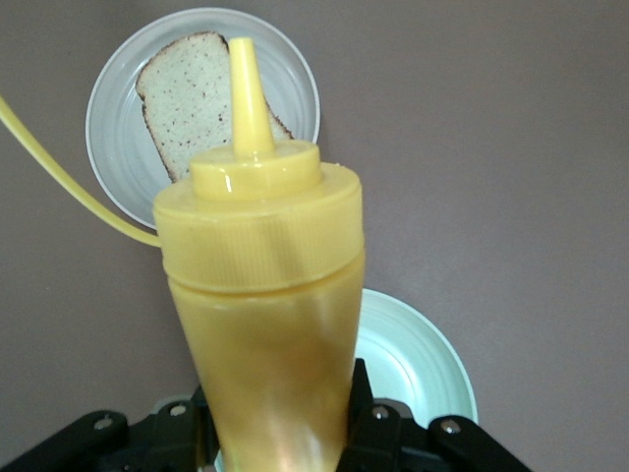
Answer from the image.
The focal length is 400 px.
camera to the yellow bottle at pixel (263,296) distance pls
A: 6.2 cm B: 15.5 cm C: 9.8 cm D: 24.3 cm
C: 9.8 cm

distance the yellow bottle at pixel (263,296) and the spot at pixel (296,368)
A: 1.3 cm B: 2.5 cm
B: 2.5 cm

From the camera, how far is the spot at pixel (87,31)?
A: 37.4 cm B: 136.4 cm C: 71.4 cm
A: 37.4 cm

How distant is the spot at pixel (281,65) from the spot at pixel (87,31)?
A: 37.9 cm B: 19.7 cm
B: 19.7 cm

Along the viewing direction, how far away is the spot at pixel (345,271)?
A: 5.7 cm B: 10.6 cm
B: 10.6 cm

